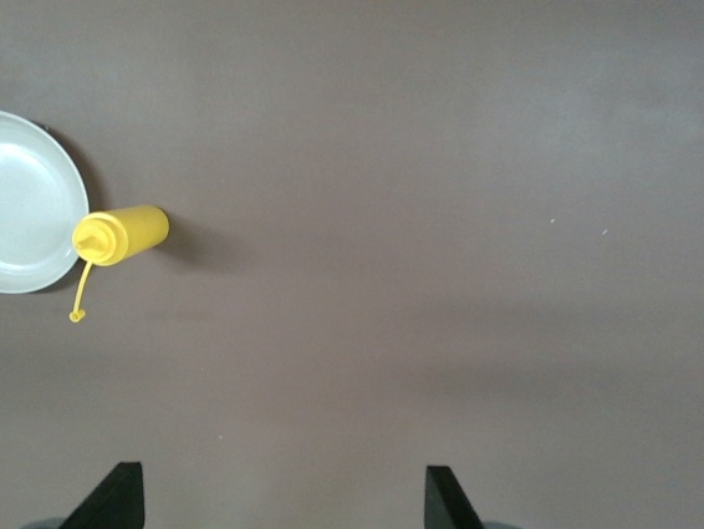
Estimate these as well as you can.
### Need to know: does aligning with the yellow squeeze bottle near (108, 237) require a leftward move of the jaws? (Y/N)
Y

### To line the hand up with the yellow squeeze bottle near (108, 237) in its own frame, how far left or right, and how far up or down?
Shift 16.8 centimeters left and 8.5 centimeters up.

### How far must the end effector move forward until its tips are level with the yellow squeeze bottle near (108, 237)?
Something like 26.0 centimeters.

